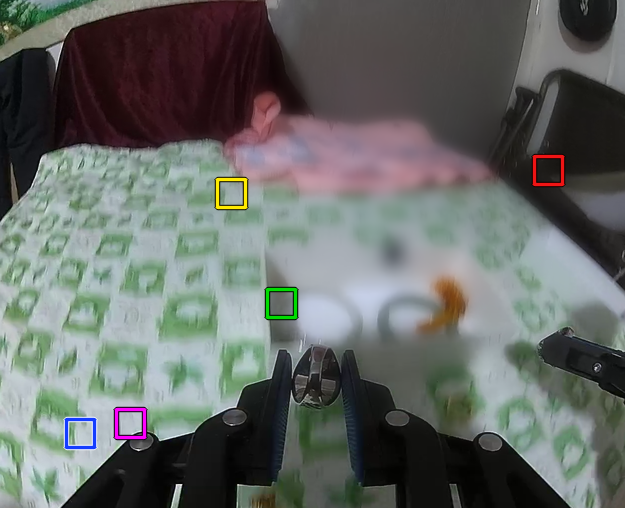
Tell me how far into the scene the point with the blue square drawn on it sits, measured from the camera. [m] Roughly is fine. 0.13
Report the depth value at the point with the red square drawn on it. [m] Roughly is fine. 0.62
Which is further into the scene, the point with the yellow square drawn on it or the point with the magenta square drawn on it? point with the yellow square drawn on it
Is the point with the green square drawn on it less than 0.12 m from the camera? No.
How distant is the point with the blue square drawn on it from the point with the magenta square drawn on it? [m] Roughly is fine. 0.04
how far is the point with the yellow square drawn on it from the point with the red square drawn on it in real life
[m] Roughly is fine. 0.78
